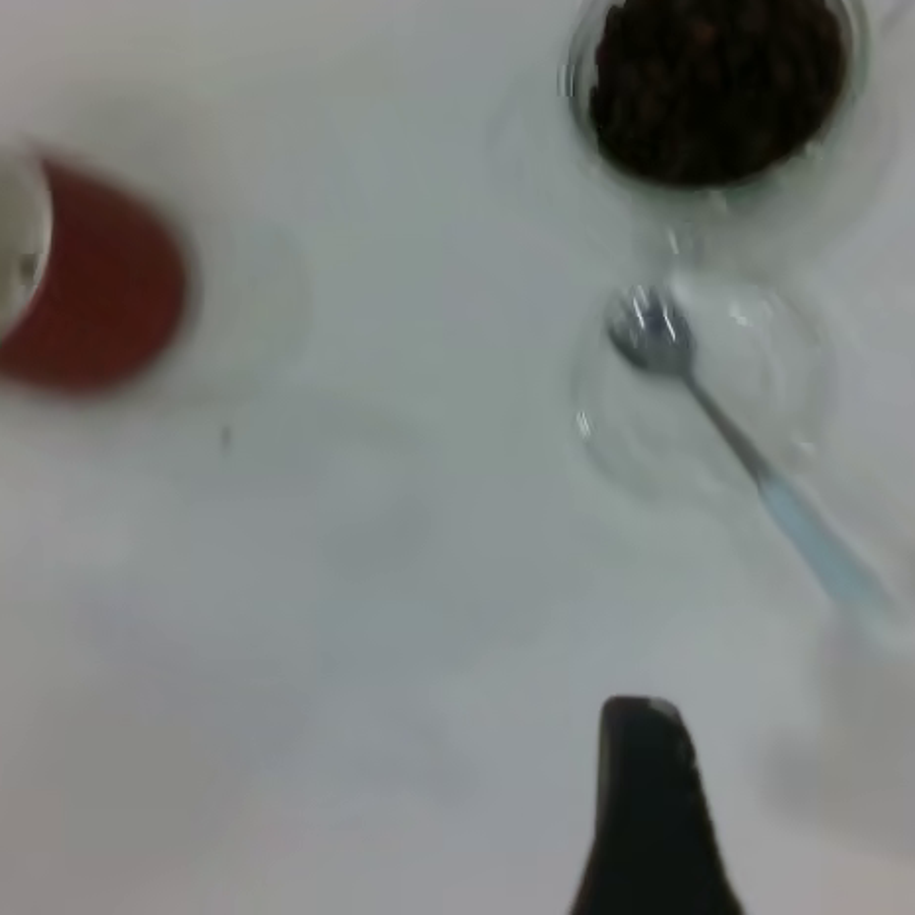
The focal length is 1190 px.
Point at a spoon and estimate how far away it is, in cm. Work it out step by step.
Location: (650, 333)
Endpoints: (625, 304), (894, 615)
Span in pixels = sqrt((894 - 625)^2 + (615 - 304)^2) = 411 px
Real span: about 13.8 cm
Distance from the camera = focal length * real span / span in pixels = 1190 * 13.8 / 411 = 40.0 cm
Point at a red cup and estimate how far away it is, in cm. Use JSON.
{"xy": [16, 266], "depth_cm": 43.9}
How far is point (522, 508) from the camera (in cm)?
43.2
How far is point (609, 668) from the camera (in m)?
0.42
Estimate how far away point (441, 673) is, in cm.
43.6
